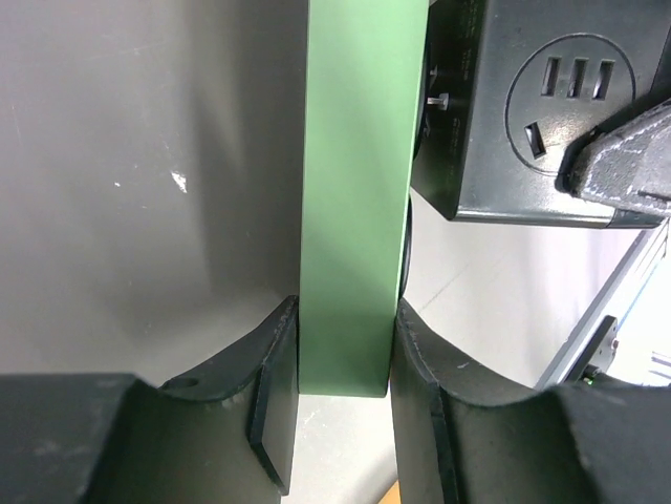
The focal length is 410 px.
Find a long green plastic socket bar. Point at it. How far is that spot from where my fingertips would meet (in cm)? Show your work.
Where the fingertips would meet: at (343, 305), depth ≈ 14.9 cm
Long green plastic socket bar: at (367, 42), depth ≈ 9.8 cm
Forward = object depth - fingertip depth = 9.8 - 14.9 = -5.1 cm
Right of the fingertips ≈ 0.5 cm
Down from the fingertips ≈ -6.9 cm
Total distance = √(forward² + right² + down²) = √((-5.1)² + 0.5² + (-6.9)²) = 8.6 cm
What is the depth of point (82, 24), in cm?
9.7
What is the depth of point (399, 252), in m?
0.113
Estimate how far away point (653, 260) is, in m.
0.559
